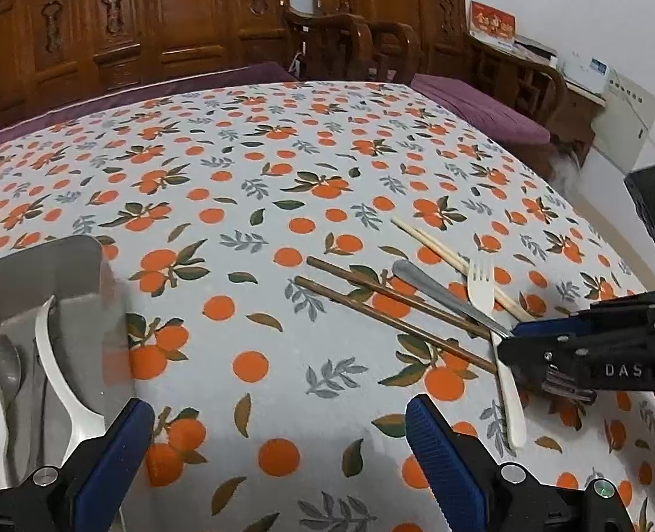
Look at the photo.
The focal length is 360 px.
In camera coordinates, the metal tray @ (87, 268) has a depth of 20.2 centimetres.
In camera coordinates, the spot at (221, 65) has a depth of 106.1 centimetres.
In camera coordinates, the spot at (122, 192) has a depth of 31.8 centimetres.
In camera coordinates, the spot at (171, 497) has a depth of 13.9 centimetres.
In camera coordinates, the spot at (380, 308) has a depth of 24.6 centimetres.
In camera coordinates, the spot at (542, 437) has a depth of 18.5 centimetres.
